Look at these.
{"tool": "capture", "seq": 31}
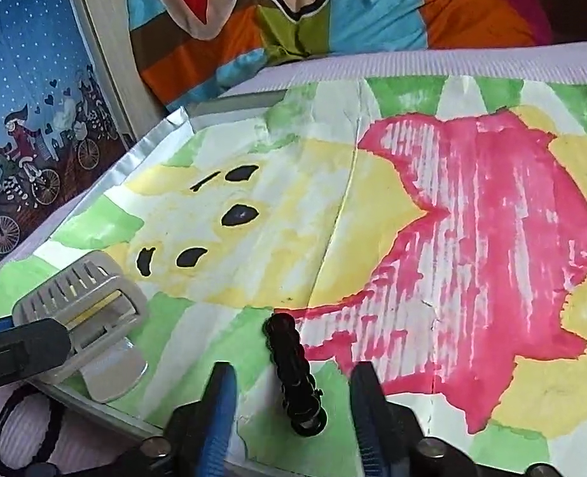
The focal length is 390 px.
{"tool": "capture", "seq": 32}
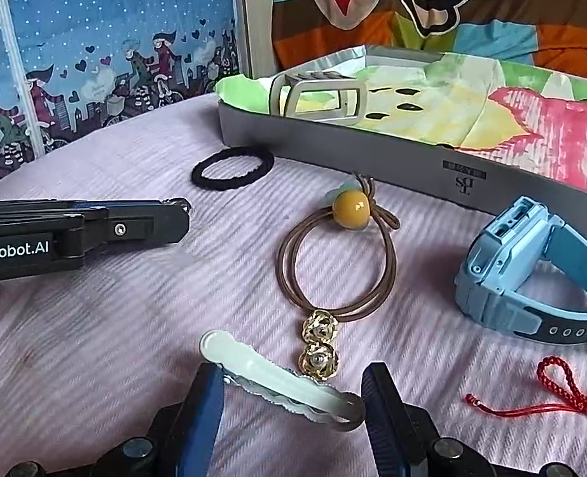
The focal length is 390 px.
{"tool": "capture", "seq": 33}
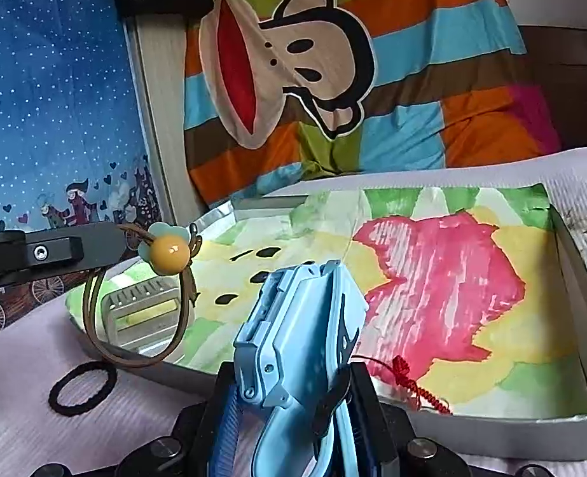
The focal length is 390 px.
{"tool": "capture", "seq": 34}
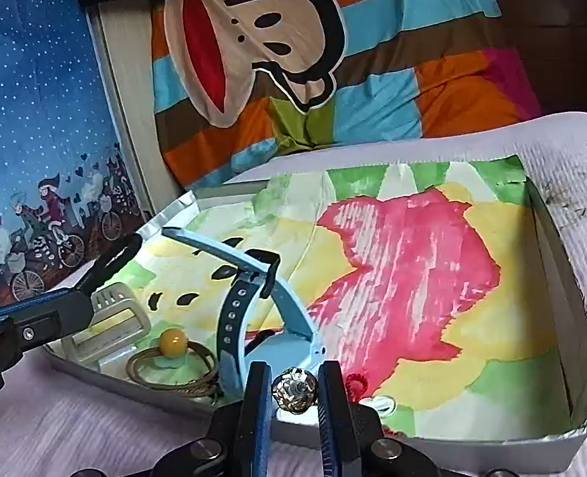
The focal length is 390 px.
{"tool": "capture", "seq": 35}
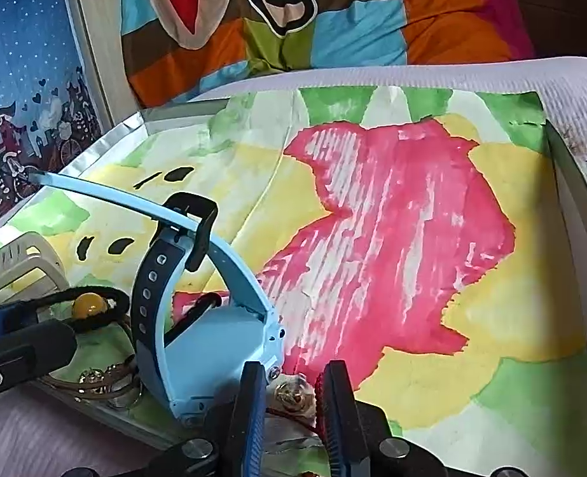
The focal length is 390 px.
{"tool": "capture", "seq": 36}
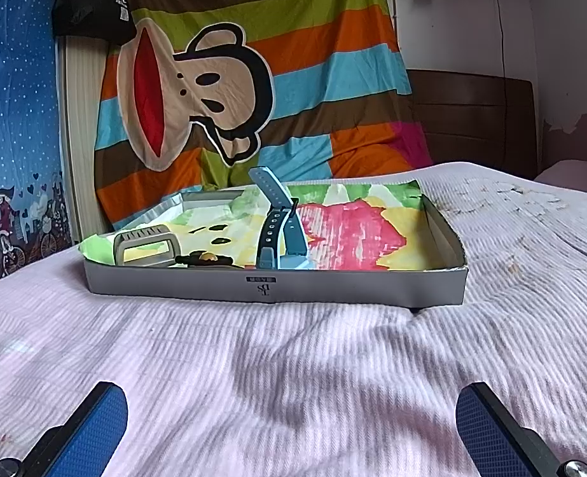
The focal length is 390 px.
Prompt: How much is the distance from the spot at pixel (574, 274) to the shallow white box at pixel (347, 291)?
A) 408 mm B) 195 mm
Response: B

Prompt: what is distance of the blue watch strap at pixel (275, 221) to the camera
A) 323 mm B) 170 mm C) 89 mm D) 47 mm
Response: A

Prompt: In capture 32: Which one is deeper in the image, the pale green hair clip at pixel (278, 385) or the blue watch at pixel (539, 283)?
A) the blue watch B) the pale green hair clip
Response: A

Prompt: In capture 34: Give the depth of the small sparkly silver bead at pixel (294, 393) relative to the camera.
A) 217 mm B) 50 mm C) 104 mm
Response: C

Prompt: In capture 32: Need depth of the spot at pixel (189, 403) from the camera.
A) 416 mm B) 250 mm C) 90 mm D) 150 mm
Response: C

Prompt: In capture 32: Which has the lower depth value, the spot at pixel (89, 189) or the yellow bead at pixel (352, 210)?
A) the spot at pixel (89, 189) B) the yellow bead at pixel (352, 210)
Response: B

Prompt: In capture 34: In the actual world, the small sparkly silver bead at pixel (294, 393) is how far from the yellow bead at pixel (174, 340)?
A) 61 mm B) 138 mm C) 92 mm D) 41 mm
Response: B

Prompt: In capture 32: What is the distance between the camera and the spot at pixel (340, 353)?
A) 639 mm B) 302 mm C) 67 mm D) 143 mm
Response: D

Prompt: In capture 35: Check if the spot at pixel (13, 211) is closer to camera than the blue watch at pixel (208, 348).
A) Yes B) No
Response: B

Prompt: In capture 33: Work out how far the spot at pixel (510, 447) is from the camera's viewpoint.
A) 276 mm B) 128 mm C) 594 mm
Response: B

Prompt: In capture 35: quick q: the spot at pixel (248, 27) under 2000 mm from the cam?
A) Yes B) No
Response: A

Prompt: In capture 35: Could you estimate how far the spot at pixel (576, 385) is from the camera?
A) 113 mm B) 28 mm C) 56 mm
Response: A

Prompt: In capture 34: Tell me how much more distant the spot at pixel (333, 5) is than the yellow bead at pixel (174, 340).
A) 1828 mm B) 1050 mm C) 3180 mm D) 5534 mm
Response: B

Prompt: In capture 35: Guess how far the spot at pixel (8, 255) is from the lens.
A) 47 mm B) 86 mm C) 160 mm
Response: C

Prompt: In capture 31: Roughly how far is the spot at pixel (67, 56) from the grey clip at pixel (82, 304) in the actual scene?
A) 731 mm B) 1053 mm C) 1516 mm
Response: B

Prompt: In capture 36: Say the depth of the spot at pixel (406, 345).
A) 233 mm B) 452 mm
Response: A

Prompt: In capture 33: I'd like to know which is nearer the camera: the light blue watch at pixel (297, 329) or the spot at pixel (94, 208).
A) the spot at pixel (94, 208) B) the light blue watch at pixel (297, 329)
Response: B

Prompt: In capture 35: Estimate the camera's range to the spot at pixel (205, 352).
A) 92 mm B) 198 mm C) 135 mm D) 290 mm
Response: C

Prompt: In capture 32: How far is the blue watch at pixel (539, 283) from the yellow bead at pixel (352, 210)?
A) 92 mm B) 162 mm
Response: A

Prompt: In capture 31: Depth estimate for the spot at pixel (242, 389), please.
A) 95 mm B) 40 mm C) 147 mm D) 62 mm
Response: C

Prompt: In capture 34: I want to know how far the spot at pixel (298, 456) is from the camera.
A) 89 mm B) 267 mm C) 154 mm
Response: C

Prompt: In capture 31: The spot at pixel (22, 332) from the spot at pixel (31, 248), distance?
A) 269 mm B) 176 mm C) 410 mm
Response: B

